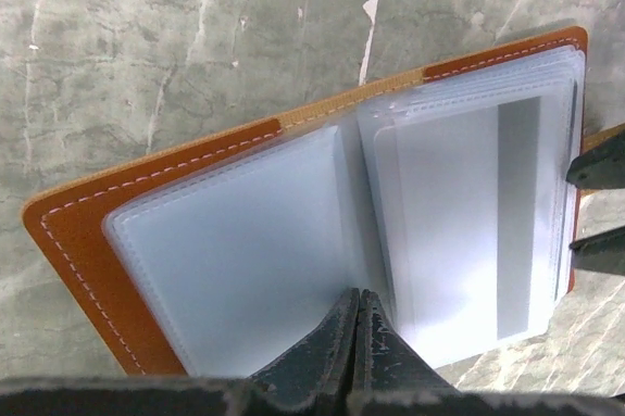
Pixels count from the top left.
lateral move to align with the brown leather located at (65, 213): left: 2.5 inches
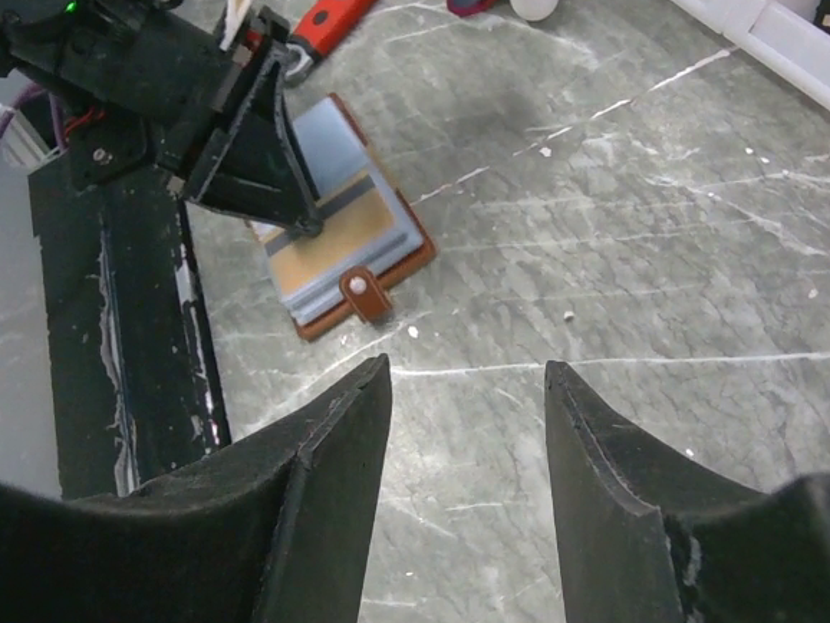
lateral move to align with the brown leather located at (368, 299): left: 2.7 inches
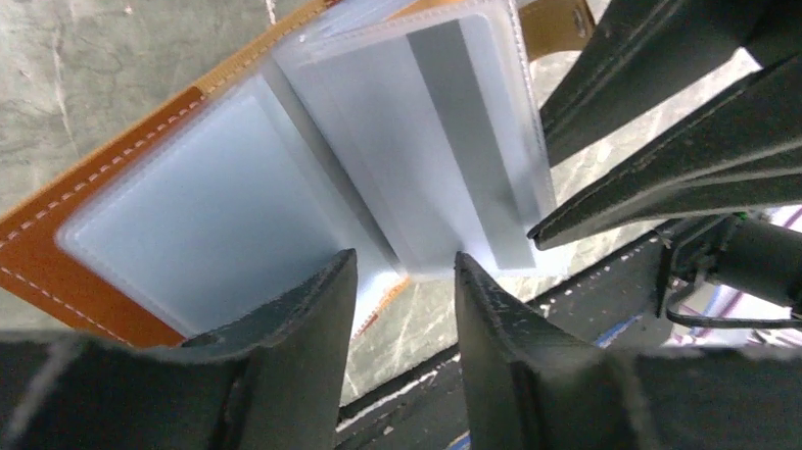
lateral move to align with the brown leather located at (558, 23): right: 2.0 inches
